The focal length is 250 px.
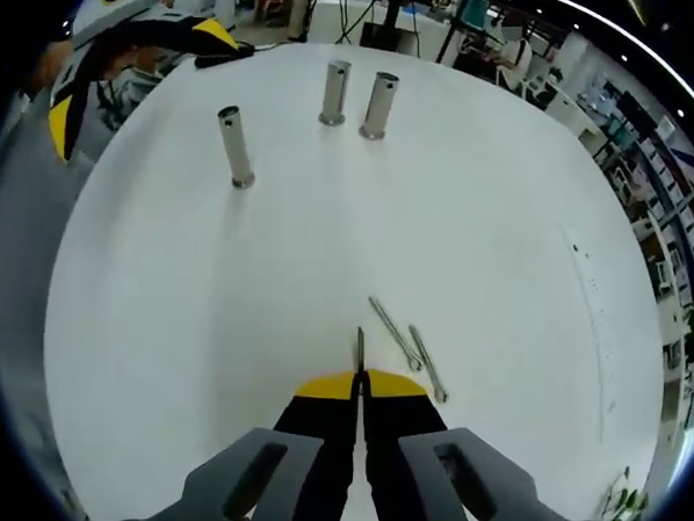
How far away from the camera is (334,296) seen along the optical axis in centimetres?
14.3

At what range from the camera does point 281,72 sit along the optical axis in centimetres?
26.3

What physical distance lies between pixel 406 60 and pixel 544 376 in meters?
0.547

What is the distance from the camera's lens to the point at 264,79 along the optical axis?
0.816 feet

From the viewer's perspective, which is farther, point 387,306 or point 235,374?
point 387,306

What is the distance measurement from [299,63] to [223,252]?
332 mm

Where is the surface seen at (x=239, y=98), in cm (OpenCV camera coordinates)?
(-12.9, -19.2, 22.3)

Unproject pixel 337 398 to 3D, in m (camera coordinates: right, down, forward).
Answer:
(-0.004, 0.050, 0.079)

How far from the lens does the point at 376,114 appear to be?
187 millimetres

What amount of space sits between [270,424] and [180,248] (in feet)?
0.406

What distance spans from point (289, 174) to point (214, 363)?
0.466 ft

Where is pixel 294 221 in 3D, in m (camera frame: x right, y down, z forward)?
(-0.035, -0.026, 0.160)

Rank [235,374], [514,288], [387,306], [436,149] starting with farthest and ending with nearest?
[436,149] → [514,288] → [387,306] → [235,374]

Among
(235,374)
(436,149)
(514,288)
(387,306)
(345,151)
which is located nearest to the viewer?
(235,374)

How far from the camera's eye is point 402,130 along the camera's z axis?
0.745ft

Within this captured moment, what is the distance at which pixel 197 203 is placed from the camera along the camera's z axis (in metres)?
0.155

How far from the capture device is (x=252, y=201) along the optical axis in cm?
16.2

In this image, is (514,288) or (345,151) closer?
(514,288)

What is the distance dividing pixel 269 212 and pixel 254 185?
30mm

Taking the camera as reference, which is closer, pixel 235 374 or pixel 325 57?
pixel 235 374

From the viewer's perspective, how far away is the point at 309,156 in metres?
0.189

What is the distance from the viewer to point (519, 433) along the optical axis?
11.3cm

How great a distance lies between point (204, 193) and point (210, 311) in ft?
0.302
